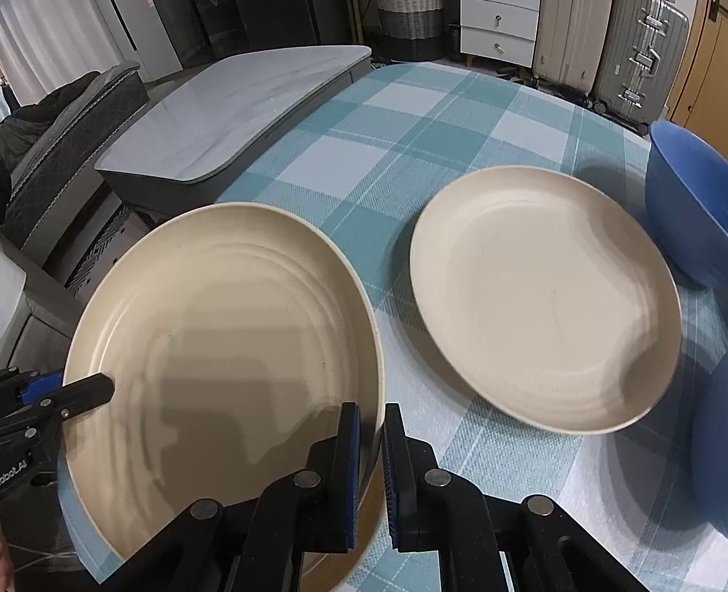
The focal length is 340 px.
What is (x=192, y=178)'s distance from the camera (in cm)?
46.8

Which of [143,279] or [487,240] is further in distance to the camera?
[487,240]

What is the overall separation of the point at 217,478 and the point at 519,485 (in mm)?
155

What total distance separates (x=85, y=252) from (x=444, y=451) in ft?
4.90

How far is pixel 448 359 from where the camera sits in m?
0.16

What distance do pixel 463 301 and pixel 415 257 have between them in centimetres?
4.0

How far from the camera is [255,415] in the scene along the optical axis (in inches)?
5.58

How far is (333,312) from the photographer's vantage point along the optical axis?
0.15 meters

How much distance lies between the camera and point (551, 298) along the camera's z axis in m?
0.19

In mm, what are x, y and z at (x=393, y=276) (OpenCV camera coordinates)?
(19, -13, 217)

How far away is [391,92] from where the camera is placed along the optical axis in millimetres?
355

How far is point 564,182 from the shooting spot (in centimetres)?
22.5

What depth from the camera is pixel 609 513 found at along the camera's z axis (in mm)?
122

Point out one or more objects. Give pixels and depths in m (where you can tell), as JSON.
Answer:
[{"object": "basket", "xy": [409, 14]}, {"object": "blue-and-white checked cloth", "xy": [406, 135], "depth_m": 0.299}, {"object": "large cream plate", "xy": [226, 347], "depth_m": 0.158}]

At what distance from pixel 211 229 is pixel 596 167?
34.4 cm

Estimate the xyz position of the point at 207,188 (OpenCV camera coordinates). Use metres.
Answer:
(-0.264, -0.189, 0.506)

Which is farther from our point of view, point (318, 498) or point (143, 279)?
point (143, 279)

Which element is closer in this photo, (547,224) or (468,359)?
(468,359)
